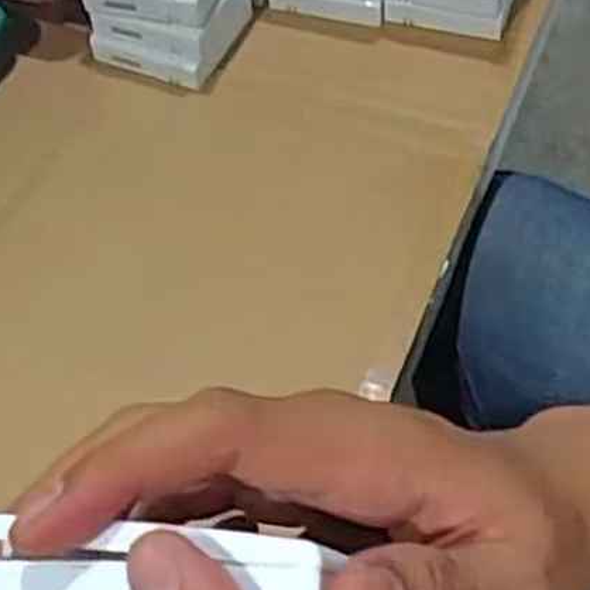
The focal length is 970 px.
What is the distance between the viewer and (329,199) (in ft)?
2.01

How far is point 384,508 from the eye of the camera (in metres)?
0.24

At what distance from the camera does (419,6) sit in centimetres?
66.3

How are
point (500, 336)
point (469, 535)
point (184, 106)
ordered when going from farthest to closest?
point (184, 106)
point (500, 336)
point (469, 535)

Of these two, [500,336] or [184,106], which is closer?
[500,336]

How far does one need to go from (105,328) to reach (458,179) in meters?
0.24

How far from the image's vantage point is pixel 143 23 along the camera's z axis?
0.64 meters

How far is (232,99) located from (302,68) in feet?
0.19

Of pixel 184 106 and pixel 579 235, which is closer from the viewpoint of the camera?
pixel 579 235

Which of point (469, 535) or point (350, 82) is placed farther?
point (350, 82)

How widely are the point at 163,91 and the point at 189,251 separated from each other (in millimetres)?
128

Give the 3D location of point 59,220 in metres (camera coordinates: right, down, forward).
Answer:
(-0.142, -0.046, 0.596)

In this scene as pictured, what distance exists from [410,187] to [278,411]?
1.325ft

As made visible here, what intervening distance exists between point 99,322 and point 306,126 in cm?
18.3

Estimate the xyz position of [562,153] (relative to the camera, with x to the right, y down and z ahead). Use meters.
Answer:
(0.443, -0.234, 1.577)

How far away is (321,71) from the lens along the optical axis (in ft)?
2.18

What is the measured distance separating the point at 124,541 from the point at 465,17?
535 millimetres

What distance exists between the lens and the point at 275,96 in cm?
65.3

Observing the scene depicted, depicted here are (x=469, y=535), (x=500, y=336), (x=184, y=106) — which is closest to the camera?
(x=469, y=535)

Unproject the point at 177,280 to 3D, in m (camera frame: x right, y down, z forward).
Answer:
(-0.071, -0.010, 0.598)

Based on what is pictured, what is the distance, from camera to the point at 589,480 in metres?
0.29

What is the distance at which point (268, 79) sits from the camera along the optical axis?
0.66 metres

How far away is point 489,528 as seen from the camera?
0.795 ft
